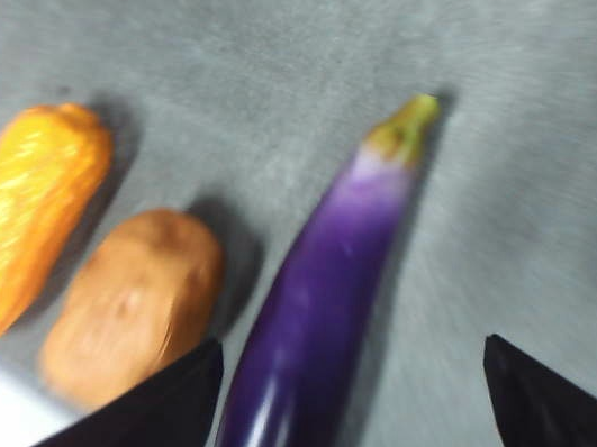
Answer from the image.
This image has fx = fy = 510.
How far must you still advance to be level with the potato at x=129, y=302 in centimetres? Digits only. 8.0
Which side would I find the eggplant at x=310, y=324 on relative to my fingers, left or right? left
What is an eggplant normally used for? It is normally cooked and eaten as a vegetable.
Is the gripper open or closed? The gripper is open.
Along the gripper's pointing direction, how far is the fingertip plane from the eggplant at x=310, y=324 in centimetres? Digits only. 6.6
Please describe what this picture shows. The picture shows a long purple eggplant, a brown potato-like item and a shiny orange item on a grey surface, with two dark gripper fingers at the lower edge.
